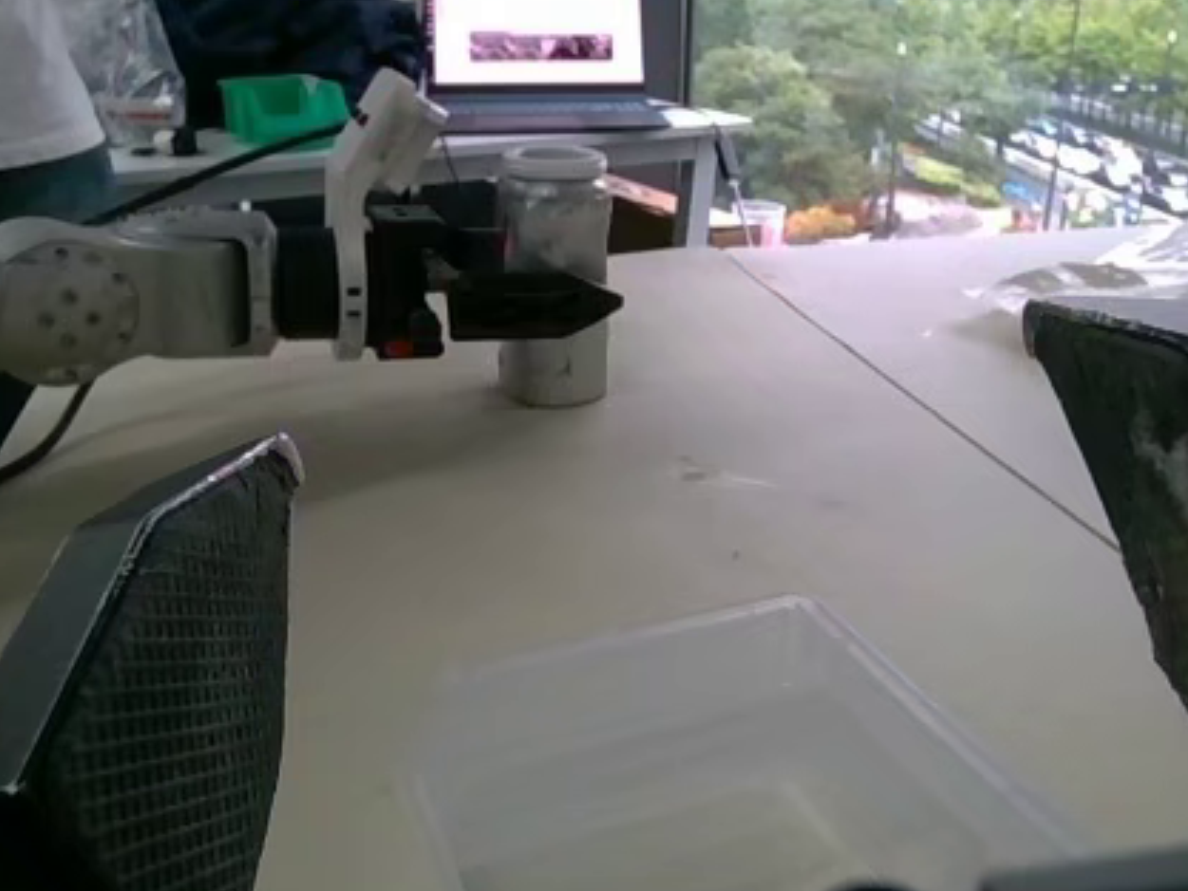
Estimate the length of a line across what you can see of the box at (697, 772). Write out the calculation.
Physical span ≈ 13.6 cm
Edges: (421, 809), (966, 737)
Span in the image = √((966 − 421)² + (809 − 737)²) = 550 px
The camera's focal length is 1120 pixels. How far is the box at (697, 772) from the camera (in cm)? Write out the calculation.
Depth = focal length × physical span / span in the image = 1120 × 13.6 / 550 = 27.7 cm
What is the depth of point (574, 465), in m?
0.445
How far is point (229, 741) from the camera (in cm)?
8.0
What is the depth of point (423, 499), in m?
0.406
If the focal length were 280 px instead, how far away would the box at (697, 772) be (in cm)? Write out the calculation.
Depth = focal length × physical span / span in the image = 280 × 13.6 / 550 = 6.9 cm
